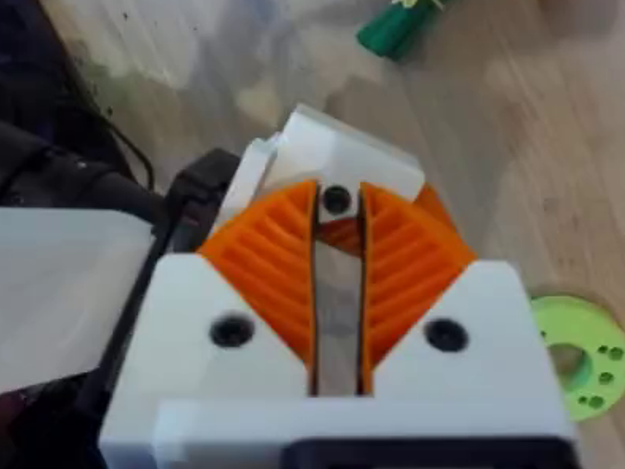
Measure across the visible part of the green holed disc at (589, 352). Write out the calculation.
True size ≈ 7.9 cm
Edges: (570, 297), (608, 406)
Apparent size = √((608 - 570)² + (406 - 297)²) = 115 px
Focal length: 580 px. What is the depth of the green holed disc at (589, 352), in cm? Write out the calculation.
Distance = focal length · true size / apparent size = 580 · 7.9 / 115 = 39.8 cm
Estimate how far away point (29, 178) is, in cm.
20.8
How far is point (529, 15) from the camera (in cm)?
34.6
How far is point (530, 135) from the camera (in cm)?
36.4
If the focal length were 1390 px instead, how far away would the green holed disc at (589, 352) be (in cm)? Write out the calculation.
Distance = focal length · true size / apparent size = 1390 · 7.9 / 115 = 95.5 cm
